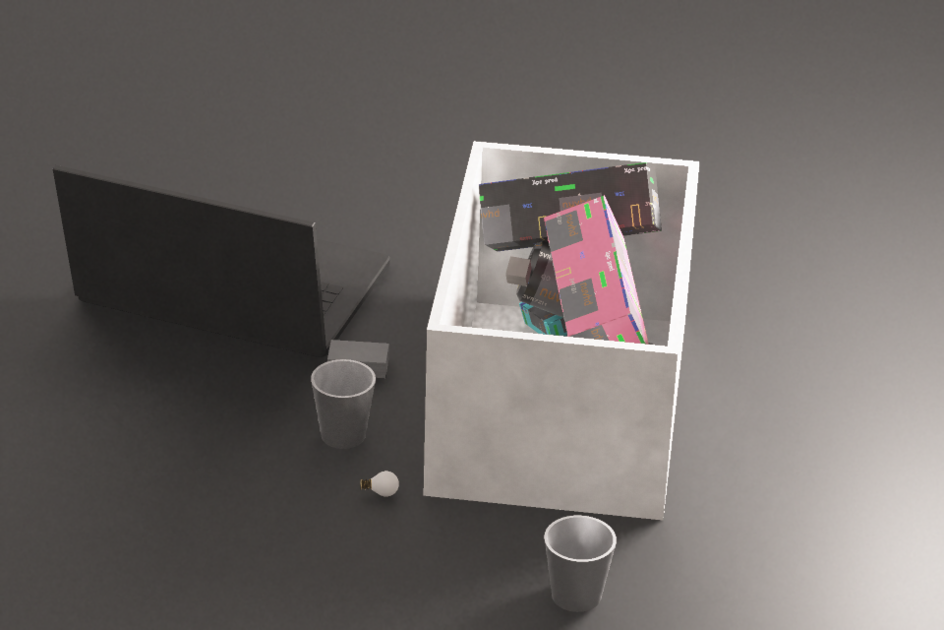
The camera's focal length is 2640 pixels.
Distance of the bulb at <382, 483> from the lens (cm)? A rough figure will do.
284
Estimate how far the block at <518, 271> lies from the box at <553, 194> in the physical scene. Report lengths in cm. A rough figure will do.
10
Camera-to-box at <553, 194> range (cm)? A rough figure will do.
295
From this vantage point, how far off is the surface at <640, 386> (cm)? A rough figure will do.
274
Give the 3D distance separating the surface at <896, 394> and the bulb at <382, 483>. Report lengths in cm. A rough figure will do.
62
Depth to the block at <518, 271>, please. Report lengths in cm. A rough figure will do.
291
Tell me the distance between the camera and the surface at <814, 530>. Report lengths in cm. A rough figure will do.
283
From this vantage point, how far off is the surface at <275, 321> (cm)? A rough figure will do.
304
